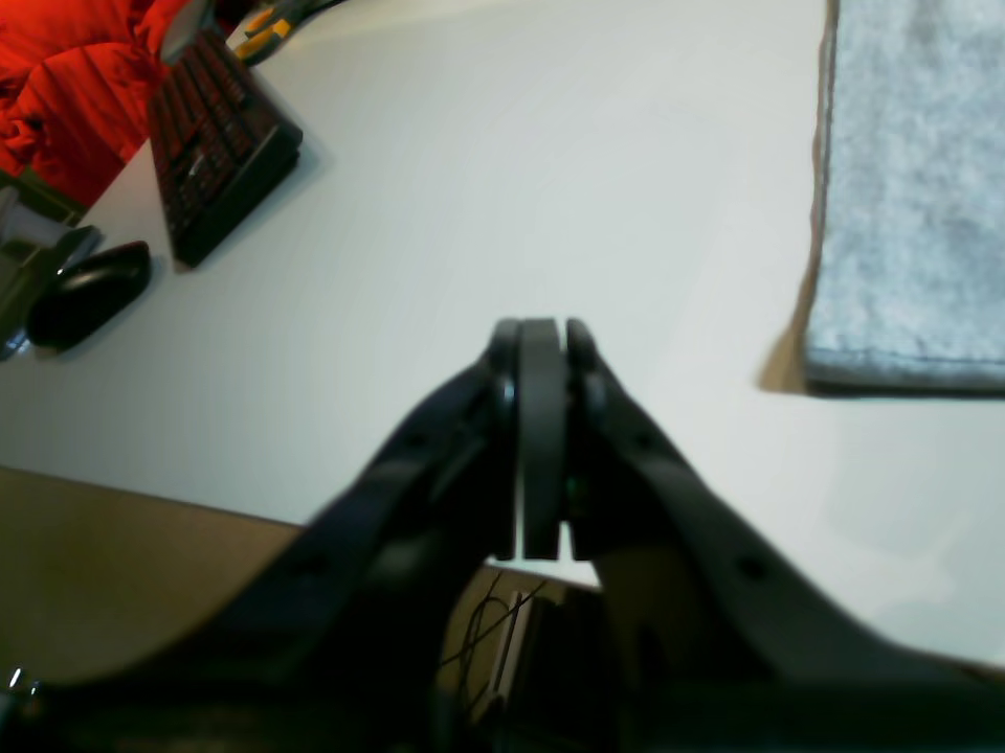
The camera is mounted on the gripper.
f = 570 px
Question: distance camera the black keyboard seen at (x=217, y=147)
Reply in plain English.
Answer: The black keyboard seen at (x=217, y=147) sits 41.5 cm from the camera.

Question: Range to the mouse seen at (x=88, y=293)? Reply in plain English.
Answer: The distance between the camera and the mouse seen at (x=88, y=293) comes out to 40.8 cm.

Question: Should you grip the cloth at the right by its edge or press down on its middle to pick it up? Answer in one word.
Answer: Edge

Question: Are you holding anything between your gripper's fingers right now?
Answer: No, there is nothing between the gripper's fingers.

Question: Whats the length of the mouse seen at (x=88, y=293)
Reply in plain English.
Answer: The physical length of the mouse seen at (x=88, y=293) comes to roughly 10.9 cm.

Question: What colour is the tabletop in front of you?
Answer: The tabletop is white.

